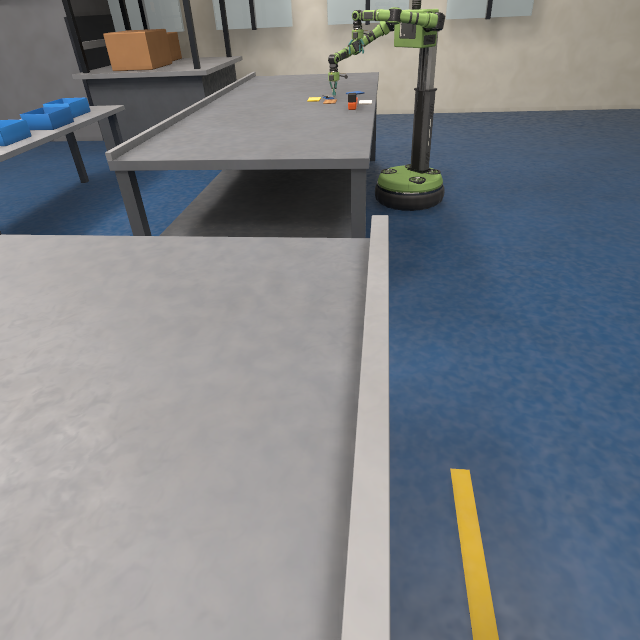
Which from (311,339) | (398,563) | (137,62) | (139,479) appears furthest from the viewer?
(137,62)

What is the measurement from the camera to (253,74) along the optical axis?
4771mm

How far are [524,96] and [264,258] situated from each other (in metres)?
7.24

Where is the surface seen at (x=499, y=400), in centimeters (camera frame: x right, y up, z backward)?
(78.3, -35.1, -204.0)

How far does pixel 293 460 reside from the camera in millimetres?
606

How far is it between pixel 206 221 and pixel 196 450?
8.037 ft

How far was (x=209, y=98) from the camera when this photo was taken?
11.782ft

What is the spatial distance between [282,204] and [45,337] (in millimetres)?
2363

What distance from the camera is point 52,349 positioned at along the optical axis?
2.725 feet

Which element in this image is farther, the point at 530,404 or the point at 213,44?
the point at 213,44

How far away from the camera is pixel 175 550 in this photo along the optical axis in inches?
20.17

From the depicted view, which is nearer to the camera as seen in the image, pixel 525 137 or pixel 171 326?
pixel 171 326

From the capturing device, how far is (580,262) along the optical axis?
3.04 m

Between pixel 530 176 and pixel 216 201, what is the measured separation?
3073mm

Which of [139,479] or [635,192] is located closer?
[139,479]

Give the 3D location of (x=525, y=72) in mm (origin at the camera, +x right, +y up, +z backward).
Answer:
(2926, 3524, -6662)

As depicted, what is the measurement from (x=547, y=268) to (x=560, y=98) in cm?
519.1

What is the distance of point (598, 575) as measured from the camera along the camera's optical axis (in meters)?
1.42

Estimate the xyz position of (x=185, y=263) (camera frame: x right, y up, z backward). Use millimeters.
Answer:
(-313, 131, -1088)

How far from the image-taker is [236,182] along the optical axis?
3.50 metres

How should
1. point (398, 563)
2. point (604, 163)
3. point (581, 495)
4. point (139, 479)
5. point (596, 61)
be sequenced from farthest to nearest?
point (596, 61)
point (604, 163)
point (581, 495)
point (398, 563)
point (139, 479)

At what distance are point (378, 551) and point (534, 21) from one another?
7.79 m

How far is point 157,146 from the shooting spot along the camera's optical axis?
8.310ft
